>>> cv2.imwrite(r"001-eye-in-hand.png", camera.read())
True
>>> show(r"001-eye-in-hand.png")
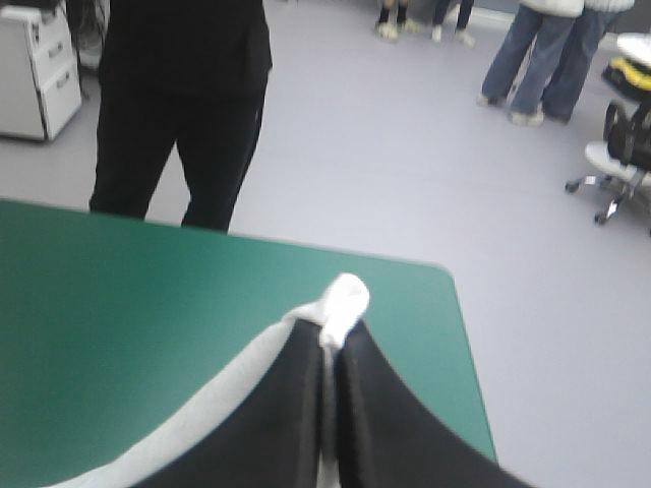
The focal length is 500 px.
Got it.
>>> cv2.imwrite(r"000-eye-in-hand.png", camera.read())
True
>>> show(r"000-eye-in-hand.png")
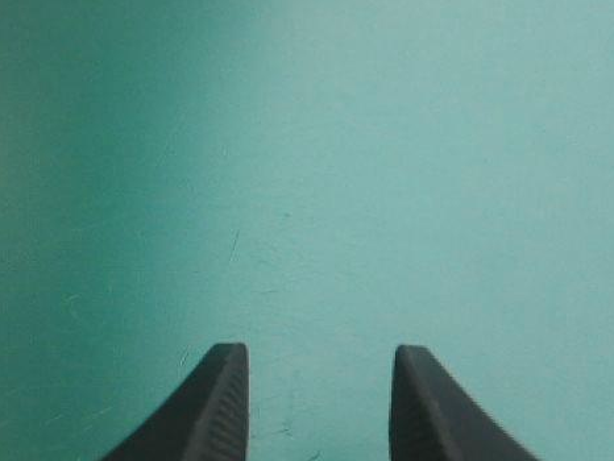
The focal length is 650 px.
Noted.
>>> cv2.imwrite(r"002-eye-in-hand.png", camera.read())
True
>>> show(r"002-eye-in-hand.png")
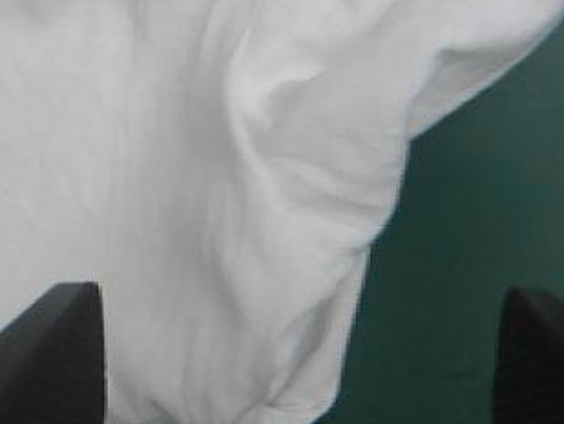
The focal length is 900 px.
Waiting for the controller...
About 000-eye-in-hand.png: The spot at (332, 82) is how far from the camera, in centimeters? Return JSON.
{"estimate_cm": 48}
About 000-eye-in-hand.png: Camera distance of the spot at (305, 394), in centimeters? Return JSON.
{"estimate_cm": 41}
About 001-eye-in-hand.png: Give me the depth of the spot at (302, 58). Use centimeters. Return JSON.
{"estimate_cm": 377}
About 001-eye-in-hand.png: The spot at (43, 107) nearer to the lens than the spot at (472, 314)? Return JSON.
{"estimate": false}
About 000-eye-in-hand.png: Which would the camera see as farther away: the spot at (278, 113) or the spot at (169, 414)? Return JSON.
{"estimate": "spot at (278, 113)"}
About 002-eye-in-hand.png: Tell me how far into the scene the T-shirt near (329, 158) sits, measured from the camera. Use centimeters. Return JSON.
{"estimate_cm": 25}
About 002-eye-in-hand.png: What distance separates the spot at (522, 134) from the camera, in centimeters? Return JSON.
{"estimate_cm": 25}
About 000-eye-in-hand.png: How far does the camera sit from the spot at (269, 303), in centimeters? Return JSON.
{"estimate_cm": 43}
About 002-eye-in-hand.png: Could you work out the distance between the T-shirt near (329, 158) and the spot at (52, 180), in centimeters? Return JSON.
{"estimate_cm": 8}
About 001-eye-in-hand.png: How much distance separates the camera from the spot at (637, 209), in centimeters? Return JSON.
{"estimate_cm": 294}
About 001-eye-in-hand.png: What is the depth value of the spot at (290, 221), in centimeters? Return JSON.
{"estimate_cm": 223}
